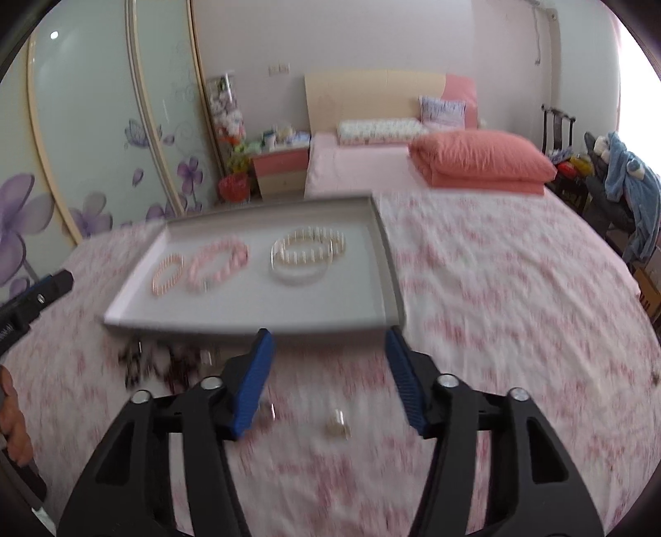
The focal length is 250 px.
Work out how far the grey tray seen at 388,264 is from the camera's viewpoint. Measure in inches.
9.2 inches
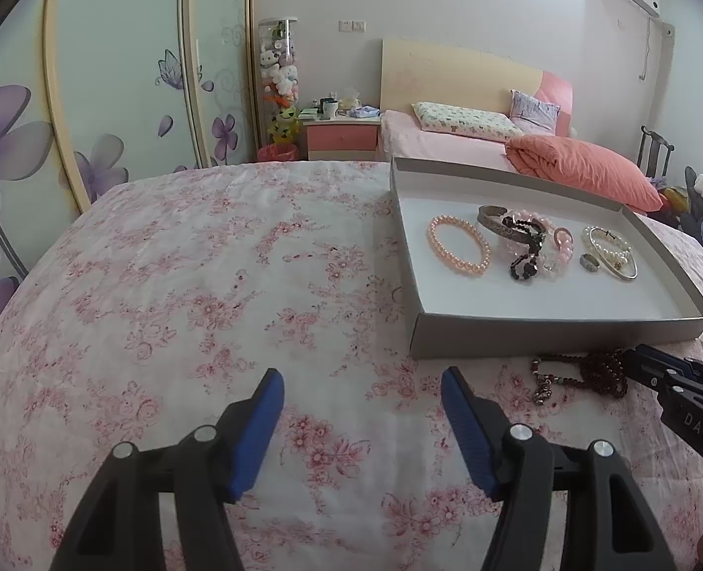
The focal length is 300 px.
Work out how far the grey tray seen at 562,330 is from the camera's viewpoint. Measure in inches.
5.3 inches
